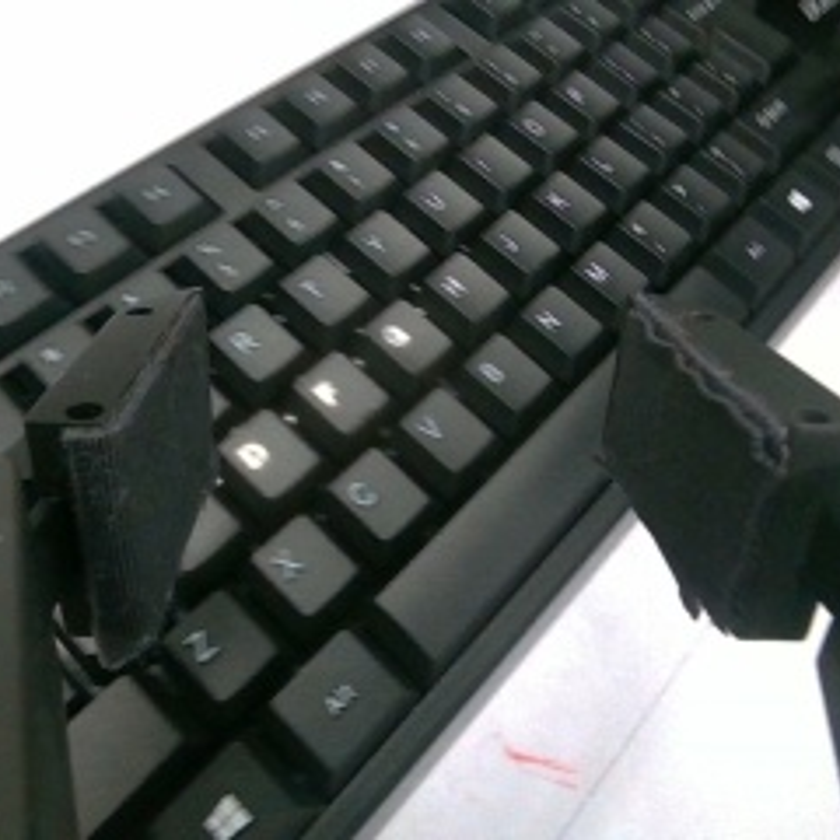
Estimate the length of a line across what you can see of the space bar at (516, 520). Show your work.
Actual size ≈ 1.6 cm
Edge pixels: (484, 489), (547, 549)
Size in pixels = √((547 - 484)² + (549 - 489)²) = 87 px
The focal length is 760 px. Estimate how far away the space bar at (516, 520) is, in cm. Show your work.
Depth = focal length × actual size / size in pixels = 760 × 1.6 / 87 = 14.0 cm
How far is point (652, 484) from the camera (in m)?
0.10
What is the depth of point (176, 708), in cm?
11.8
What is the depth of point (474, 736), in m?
0.14
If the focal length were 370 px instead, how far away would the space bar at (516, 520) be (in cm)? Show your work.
Depth = focal length × actual size / size in pixels = 370 × 1.6 / 87 = 6.8 cm
